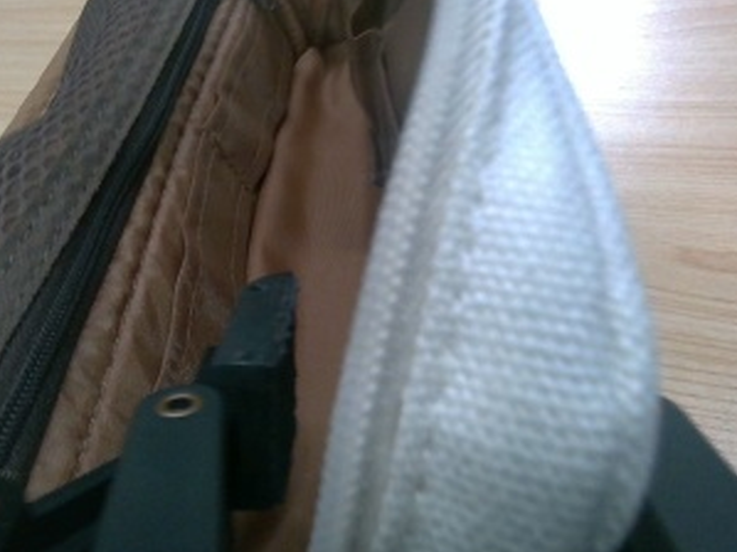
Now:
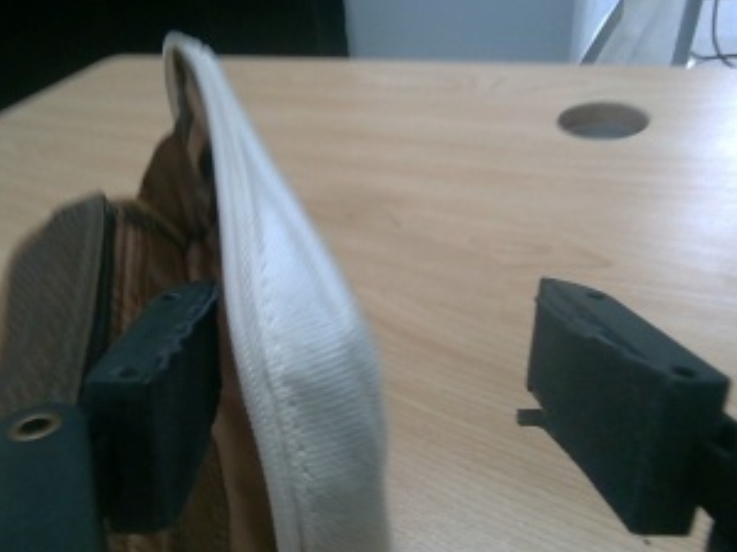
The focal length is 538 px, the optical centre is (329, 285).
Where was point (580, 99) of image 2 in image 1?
out of view
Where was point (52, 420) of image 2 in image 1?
on the gripper
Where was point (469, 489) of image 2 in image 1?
hidden
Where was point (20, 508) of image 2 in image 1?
on the gripper
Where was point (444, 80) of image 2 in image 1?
out of view
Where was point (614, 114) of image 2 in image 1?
out of view
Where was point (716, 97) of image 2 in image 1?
out of view
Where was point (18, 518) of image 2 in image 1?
on the gripper
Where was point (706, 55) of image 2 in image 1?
out of view
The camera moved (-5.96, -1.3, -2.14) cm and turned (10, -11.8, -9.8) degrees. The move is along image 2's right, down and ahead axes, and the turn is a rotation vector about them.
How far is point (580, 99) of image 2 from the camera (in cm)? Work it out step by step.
Match in image 1: out of view, so can't triangulate
Depth ≈ 34.1 cm
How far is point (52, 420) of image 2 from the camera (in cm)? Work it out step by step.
Match in image 1: it moves with the camera, so can't triangulate
Depth ≈ 6.4 cm
